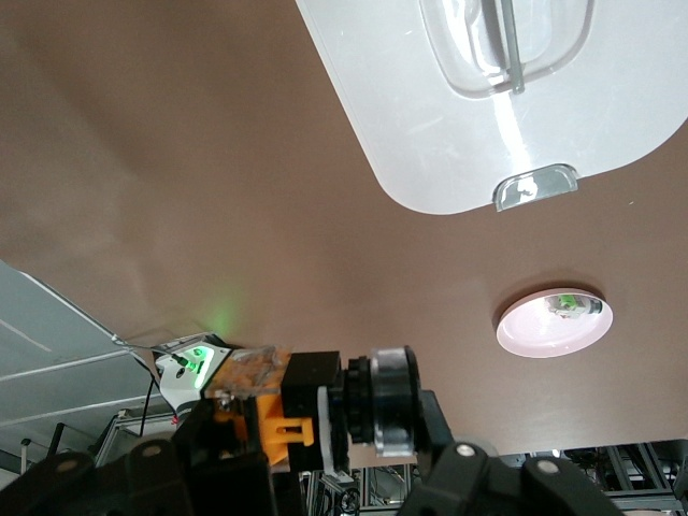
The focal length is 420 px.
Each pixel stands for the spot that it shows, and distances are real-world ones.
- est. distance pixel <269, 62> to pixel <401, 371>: 39.3 cm.
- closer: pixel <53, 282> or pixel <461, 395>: Pixel <53, 282>.
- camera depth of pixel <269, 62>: 42.7 cm.
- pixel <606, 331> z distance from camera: 72.8 cm.
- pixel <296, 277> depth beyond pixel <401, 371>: 53.3 cm.
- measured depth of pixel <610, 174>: 50.2 cm.
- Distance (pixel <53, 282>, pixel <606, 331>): 95.9 cm.
